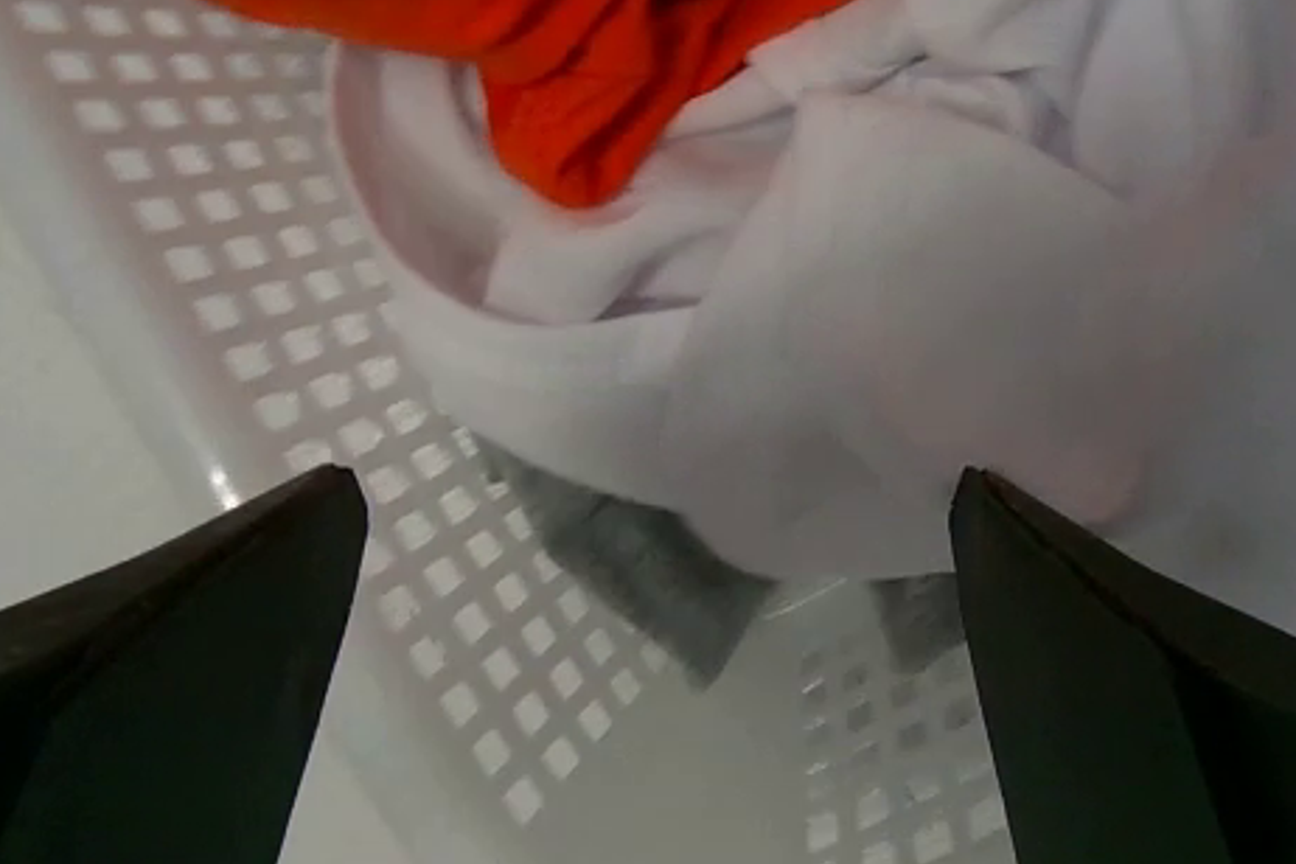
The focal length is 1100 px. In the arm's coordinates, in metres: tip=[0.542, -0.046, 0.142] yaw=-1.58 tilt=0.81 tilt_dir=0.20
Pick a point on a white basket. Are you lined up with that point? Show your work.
White basket: at (772, 848)
Going straight down, the gripper lands at: (711, 454)
Error right in the picture ≈ 0.011 m
Error up in the picture ≈ -0.075 m
Picture right, in the arm's axes = (cos(yaw), sin(yaw)) = (cos(-1.58), sin(-1.58)) = (-0.009, -1.000)
Picture up, in the arm's axes = (-sin(yaw), cos(yaw)) = (1.000, -0.009)
Move = error right * picture right + error up * picture up = 0.011 * (-0.009, -1.000) + (-0.075) * (1.000, -0.009) = (-0.075, -0.010) m
New position = tip + move = (0.542, -0.046) + (-0.075, -0.010) = (0.467, -0.056) m
Length of the move = sqrt((-0.075)^2 + (-0.010)^2) = 0.076 m
Lined up (within 0.02 m)? 0.076 >= 0.02, so no
